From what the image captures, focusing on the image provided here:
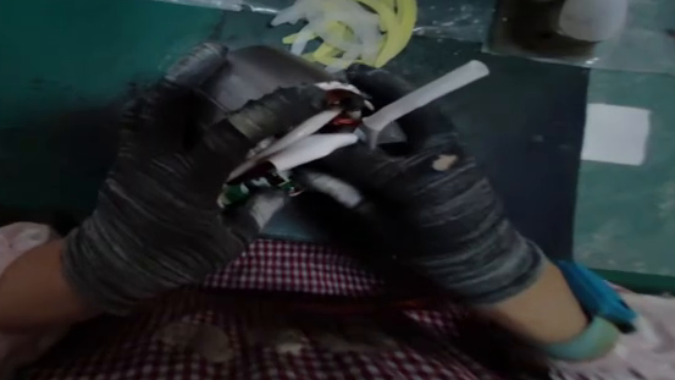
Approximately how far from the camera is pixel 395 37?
0.31 meters

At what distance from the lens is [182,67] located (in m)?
0.16

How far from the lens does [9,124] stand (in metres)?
0.23

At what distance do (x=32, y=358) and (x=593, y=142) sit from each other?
1.505ft

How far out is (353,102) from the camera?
0.21 metres

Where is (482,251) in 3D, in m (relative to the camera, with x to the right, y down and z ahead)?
(0.063, 0.035, 0.233)

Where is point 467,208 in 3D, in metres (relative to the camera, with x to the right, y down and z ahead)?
(0.056, 0.009, 0.221)

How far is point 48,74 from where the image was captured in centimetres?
22.6

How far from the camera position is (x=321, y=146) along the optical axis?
194mm

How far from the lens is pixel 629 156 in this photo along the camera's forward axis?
41.6 cm

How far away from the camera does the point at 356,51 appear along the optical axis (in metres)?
0.31

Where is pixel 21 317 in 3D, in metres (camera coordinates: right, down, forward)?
(-0.149, 0.087, 0.167)

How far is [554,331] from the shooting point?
0.867 feet

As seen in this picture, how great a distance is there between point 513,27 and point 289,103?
0.27 metres
